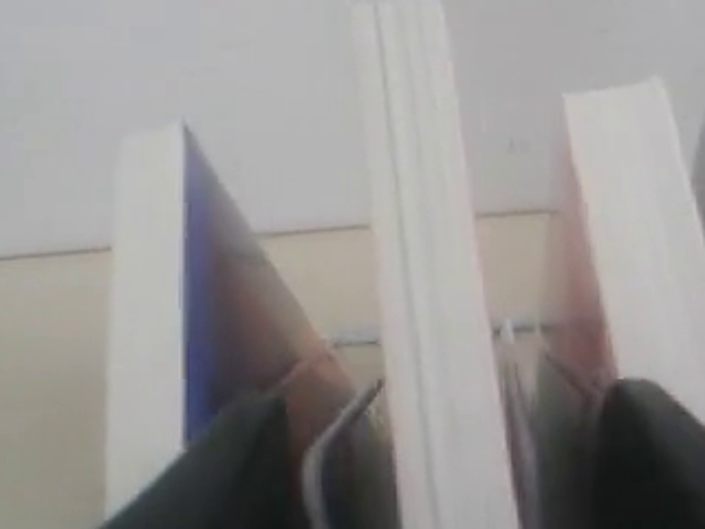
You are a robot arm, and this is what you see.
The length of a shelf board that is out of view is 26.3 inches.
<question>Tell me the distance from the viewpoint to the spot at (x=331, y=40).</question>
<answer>Approximately 30.7 cm.</answer>
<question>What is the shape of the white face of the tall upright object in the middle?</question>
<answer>A long, narrow rectangle</answer>
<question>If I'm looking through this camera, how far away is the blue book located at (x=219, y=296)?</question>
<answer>Approximately 18.8 cm.</answer>
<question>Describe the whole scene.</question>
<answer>Three upright book-like objects with white edges stand side by side, and the left one has a blue and orange-brown side. Dark, blurry gripper fingers reach in from the bottom of the view. Behind them are a beige band and a plain pale grey surface.</answer>
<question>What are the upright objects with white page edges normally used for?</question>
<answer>Reading</answer>
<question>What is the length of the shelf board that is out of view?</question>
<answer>26.3 inches</answer>
